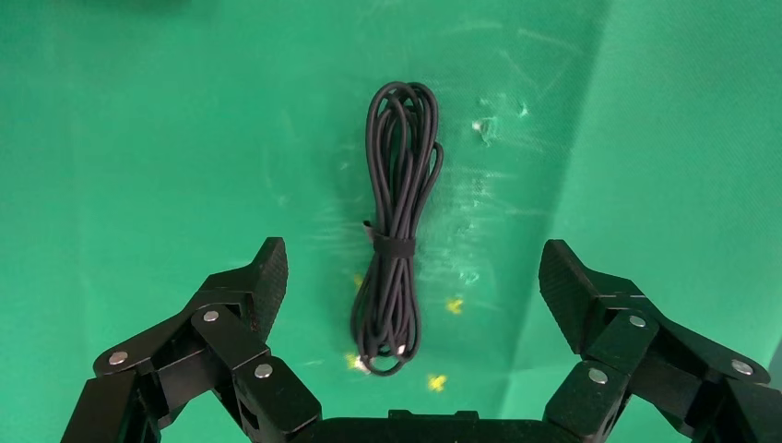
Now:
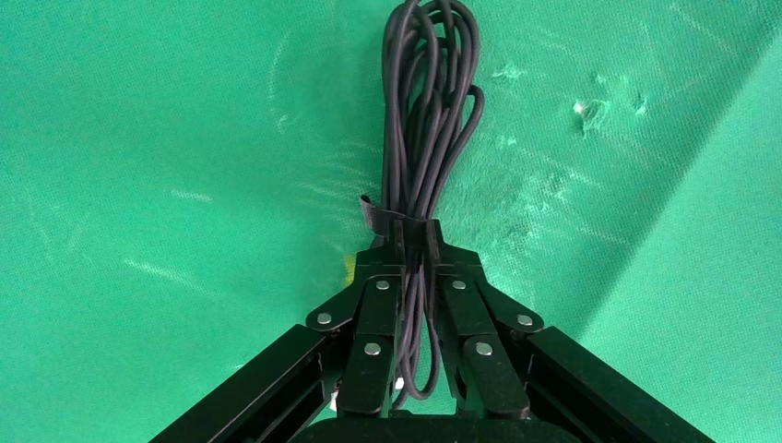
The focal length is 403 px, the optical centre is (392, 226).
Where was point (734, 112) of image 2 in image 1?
[596, 91]
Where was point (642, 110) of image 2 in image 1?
[524, 112]
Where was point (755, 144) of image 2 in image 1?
[622, 109]
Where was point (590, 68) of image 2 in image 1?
[474, 96]
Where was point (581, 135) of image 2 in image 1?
[485, 144]
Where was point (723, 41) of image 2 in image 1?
[567, 44]
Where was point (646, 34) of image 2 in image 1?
[507, 58]
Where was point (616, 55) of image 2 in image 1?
[490, 81]
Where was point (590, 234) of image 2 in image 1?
[517, 213]
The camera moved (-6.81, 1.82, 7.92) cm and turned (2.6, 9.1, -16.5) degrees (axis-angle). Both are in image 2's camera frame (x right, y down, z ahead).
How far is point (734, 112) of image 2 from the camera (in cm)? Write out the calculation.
Match in image 1: (596, 91)
Lens distortion: small
With the camera's turn undone = (596, 91) rotated by (-2.6, -9.1, 16.5) degrees = (544, 169)
Disparity in x = 544 − 734 = -190 px
Pixels from centre = 544 − 392 = 152 px
Depth = (focal length × move right − pixels from centre × move ahead) / disparity = (403 × (-6.81) − 152 × 7.92) / (-190) = (-2744.43 − 1203.84) / (-190) = -3948.27 / (-190) = 20.8 cm
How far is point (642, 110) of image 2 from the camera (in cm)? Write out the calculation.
Match in image 1: (524, 112)
Lens distortion: small
With the camera's turn undone = (524, 112) rotated by (-2.6, -9.1, 16.5) degrees = (479, 167)
Disparity in x = 479 − 642 = -163 px
Pixels from centre = 479 − 392 = 87 px
Depth = (focal length × move right − pixels from centre × move ahead) / disparity = (403 × (-6.81) − 87 × 7.92) / (-163) = (-2744.43 − 689.04) / (-163) = -3433.47 / (-163) = 21.1 cm
